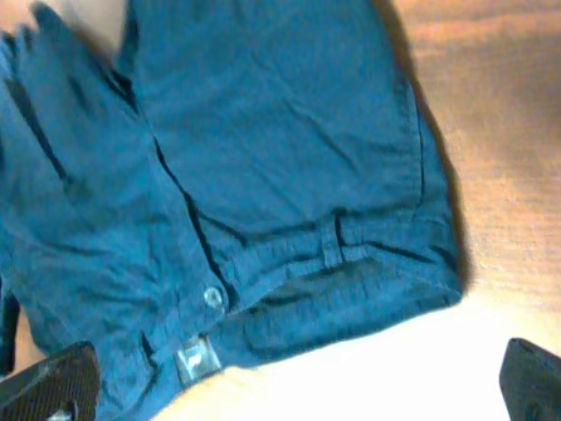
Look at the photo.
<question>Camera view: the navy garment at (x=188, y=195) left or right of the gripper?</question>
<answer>In this image, the navy garment at (x=188, y=195) sits on the gripper's left.</answer>
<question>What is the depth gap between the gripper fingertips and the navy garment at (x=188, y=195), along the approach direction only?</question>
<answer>Along the tool axis, the navy garment at (x=188, y=195) sits beyond the tool tip by 26.4 cm.</answer>
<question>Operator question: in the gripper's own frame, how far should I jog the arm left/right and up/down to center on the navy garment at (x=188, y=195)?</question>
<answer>To line the gripper up with the navy garment at (x=188, y=195) in its own frame, it should move 9.7 cm left and 5.5 cm down.</answer>
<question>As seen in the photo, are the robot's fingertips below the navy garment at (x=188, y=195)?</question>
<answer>Yes.</answer>
